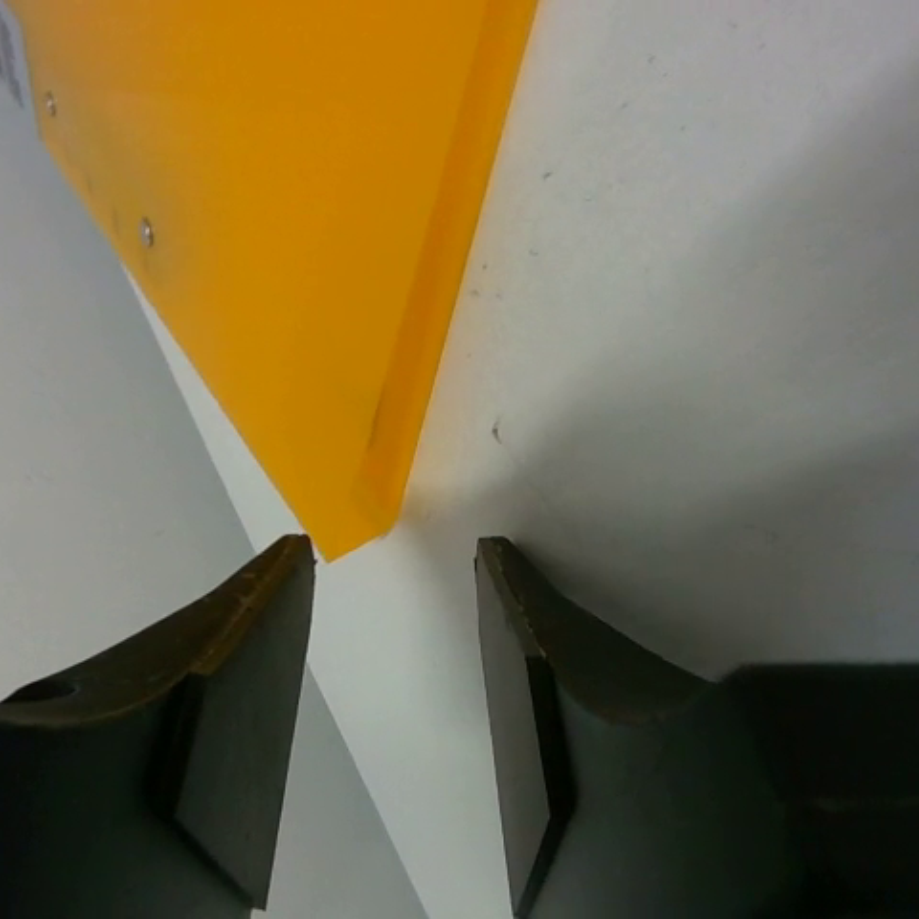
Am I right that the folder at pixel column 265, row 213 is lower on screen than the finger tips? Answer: No
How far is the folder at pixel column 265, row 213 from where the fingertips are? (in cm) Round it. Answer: Approximately 9 cm
